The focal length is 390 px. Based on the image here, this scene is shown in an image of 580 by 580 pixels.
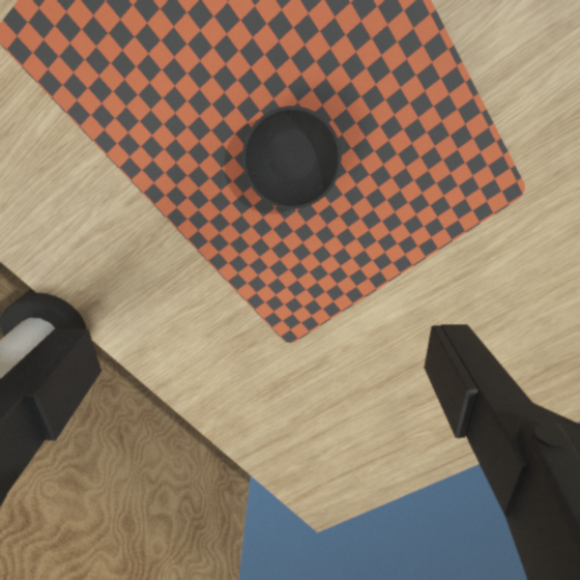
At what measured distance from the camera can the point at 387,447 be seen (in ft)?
1.852

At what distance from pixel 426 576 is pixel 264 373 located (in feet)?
7.432

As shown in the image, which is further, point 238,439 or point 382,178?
point 238,439

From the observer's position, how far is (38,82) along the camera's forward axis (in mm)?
353

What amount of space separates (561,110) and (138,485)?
0.747m

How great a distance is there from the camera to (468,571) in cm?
206.7

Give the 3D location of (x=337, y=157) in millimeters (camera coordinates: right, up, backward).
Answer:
(42, 119, -353)

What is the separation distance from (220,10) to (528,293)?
423mm

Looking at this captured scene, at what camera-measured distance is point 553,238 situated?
1.364 feet

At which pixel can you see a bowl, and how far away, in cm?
(291, 157), 37.6 cm

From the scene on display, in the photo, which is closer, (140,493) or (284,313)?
(284,313)

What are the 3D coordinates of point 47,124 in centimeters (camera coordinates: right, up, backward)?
(-22.9, 15.6, -37.0)

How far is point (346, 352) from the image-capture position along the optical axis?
488 mm

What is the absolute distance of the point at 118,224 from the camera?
414 millimetres

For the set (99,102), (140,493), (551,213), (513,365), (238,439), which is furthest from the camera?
(140,493)

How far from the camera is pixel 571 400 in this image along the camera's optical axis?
51.9 centimetres

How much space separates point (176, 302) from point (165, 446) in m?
0.401

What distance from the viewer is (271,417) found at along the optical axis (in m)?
0.540
